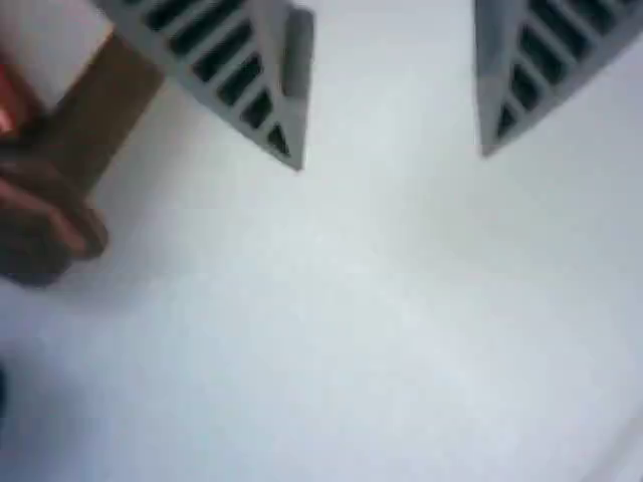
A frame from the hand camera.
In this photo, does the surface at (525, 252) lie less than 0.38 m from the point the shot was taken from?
yes
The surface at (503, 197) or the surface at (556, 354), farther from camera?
Farther: the surface at (556, 354)
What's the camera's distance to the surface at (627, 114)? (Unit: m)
The surface at (627, 114) sits about 0.135 m away.
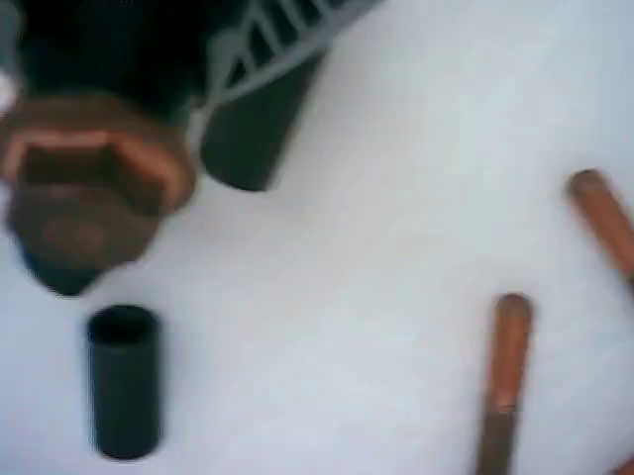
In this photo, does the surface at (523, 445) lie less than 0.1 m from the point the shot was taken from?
no
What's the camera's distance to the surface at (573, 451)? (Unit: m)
The surface at (573, 451) sits about 0.190 m away.
